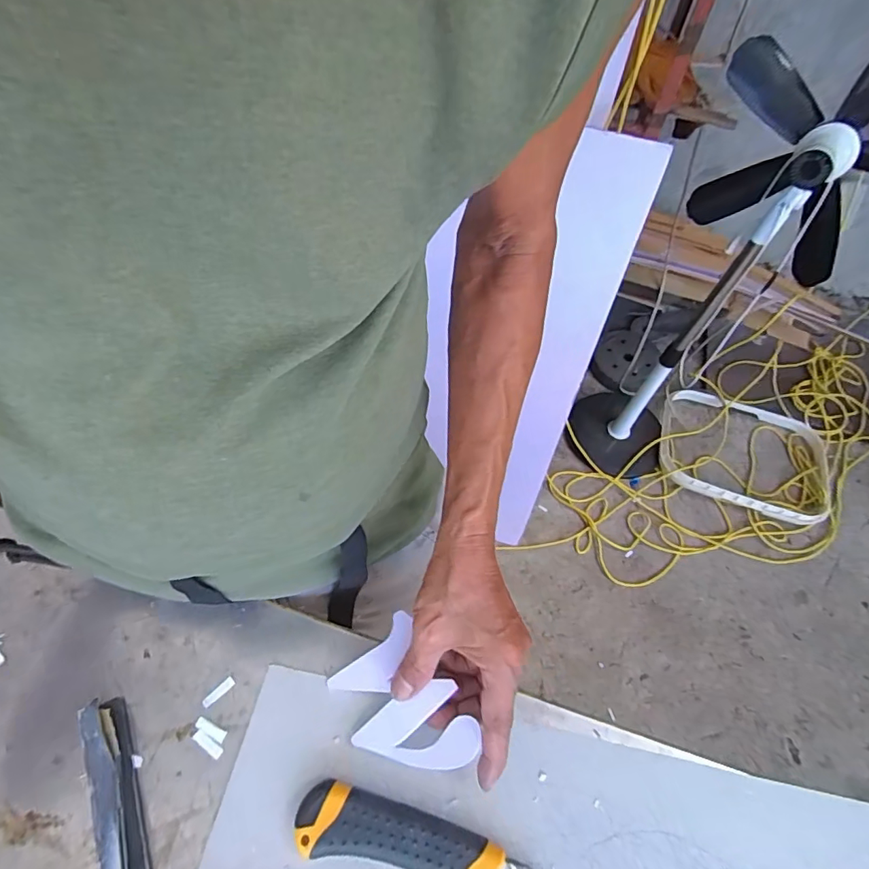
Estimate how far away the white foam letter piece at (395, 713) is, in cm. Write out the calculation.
Edge pixels: (393, 616), (480, 751)
Real span ≈ 11.6 cm
Span in pixels = sqrt((480 - 393)^2 + (751 - 616)^2) = 161 px
Focal length ≈ 500 px
Distance from the camera = focal length * real span / span in pixels = 500 * 11.6 / 161 = 36.0 cm
